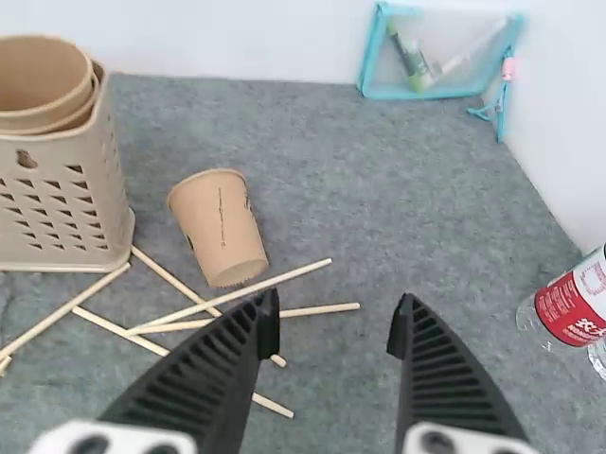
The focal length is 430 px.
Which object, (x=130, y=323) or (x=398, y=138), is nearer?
(x=130, y=323)

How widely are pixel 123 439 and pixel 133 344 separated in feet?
0.952

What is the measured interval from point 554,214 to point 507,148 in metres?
0.102

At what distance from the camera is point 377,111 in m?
0.553

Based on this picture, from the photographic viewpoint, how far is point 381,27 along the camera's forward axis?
20.61 inches

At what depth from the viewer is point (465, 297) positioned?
0.415 metres

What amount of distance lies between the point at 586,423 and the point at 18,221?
48.0 cm

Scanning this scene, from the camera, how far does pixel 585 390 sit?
384mm

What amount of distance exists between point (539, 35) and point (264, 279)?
1.535ft

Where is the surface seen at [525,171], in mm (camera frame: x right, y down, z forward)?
(284, -65, 542)

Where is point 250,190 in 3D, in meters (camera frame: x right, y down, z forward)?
(-0.051, -0.034, 0.442)

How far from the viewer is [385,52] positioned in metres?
0.564

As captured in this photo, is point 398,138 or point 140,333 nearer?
point 140,333

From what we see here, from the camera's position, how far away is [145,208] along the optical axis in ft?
1.339

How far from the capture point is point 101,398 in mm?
313

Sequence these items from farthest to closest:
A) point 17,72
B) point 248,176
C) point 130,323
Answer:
1. point 248,176
2. point 130,323
3. point 17,72

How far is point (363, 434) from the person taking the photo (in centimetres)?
32.9

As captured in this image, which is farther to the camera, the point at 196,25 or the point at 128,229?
the point at 196,25

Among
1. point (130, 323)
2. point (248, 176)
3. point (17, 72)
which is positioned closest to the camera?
point (17, 72)

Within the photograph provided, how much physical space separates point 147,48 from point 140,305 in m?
0.325

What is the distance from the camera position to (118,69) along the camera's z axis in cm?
52.0

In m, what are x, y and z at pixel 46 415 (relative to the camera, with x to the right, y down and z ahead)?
(-0.176, 0.134, 0.300)

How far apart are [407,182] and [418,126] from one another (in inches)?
3.98
